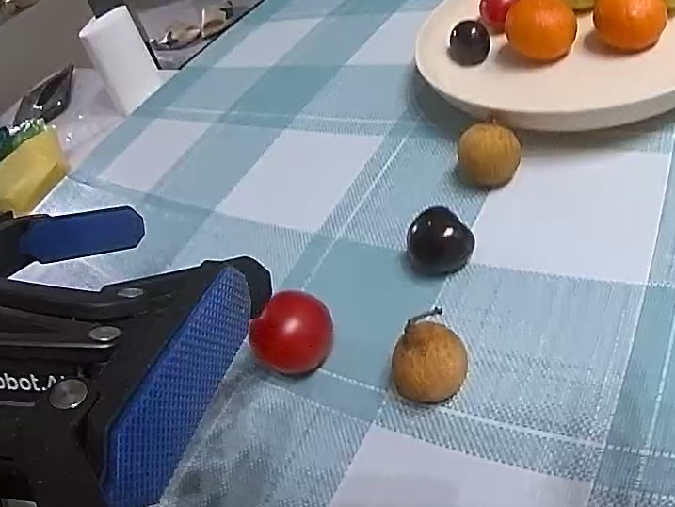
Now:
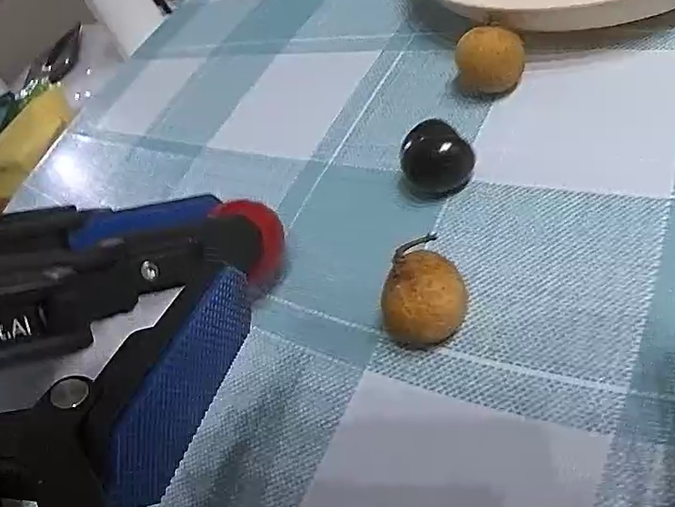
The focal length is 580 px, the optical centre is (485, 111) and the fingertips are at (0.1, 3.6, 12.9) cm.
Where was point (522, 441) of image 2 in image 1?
[512, 486]
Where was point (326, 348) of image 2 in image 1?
[336, 404]
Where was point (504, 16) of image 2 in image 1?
[503, 115]
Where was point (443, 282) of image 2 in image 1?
[449, 349]
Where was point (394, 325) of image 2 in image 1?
[402, 385]
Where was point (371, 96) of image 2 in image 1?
[376, 179]
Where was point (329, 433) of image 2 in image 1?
[338, 478]
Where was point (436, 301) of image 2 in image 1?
[442, 366]
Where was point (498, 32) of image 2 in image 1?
[498, 130]
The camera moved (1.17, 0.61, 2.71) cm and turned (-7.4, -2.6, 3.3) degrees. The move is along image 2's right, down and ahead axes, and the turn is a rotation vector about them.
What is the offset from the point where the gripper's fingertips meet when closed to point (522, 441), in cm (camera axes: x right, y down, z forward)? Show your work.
In image 1: (512, 486)
Lens distortion: too large to triangulate
Depth ≈ 13.6 cm
Right of the camera ≈ 1.0 cm
Down from the camera ≈ 8.8 cm
Offset = (right, down, depth) - fingertips = (1.0, 8.8, 13.6) - (0.1, 3.6, 12.9) = (0.9, 5.2, 0.7) cm
Between the fingers? no
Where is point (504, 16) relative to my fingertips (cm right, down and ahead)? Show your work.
In image 1: (503, 115)
Lens distortion: small
With the camera's turn undone = (503, 115) rotated by (7.4, 2.6, -3.3) degrees = (528, 38)
Parallax in x = 528 - 504 = 24 px
Pixels from centre = 528 - 485 = 43 px
Depth = (focal length × move right - pixels from centre × move ahead) / parallax = (580 × 1.17 - 43 × 2.71) / 24 = (678.6 - 116.53) / 24 = 562.07 / 24 = 23.4 cm
Right of the camera = (x - centre x) × depth / focal length = (504 - 485) × 23.4 / 580 = 0.8 cm
Down from the camera = (y - centre y) × depth / focal length = (16 - 111) × 23.4 / 580 = -3.8 cm
Offset = (right, down, depth) - fingertips = (0.8, -3.8, 23.4) - (0.1, 3.6, 12.9) = (0.7, -7.4, 10.5) cm
Between the fingers? no
